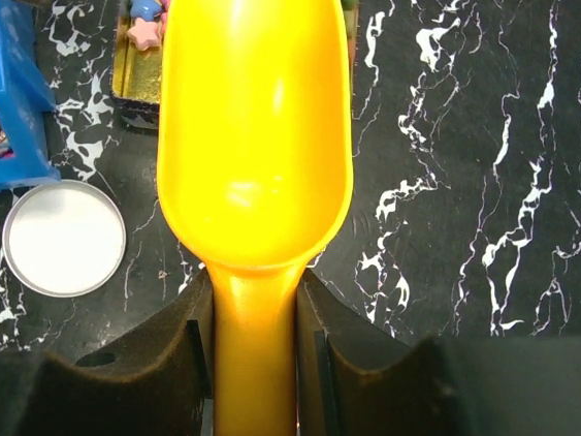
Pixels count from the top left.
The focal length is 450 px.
<question>Check which of the yellow scoop located at (255,122) and the white lid located at (63,238) is farther from the camera.</question>
<answer>the white lid</answer>
<question>Find the distance between the white lid located at (63,238) and the yellow scoop located at (255,122).</question>
<answer>They're about 234 millimeters apart.</answer>
<question>I want to know how far the surface at (521,334) is from the camera.</question>
<answer>About 411 millimeters from the camera.</answer>
<question>Is the surface at (265,163) further back in the scene than the surface at (382,276)? Write 1 for yes and 0 for no.</question>
<answer>0</answer>
<question>Give me the range from the camera to the surface at (363,58).</question>
<answer>391 millimeters or so.</answer>
<question>At what distance from the camera does the surface at (212,331) appear?</question>
<answer>About 121 millimeters.</answer>
<question>Not the pixel distance, the real one: how far is the surface at (521,334) from the surface at (382,276)?</question>
<answer>It comes to 143 millimeters.</answer>
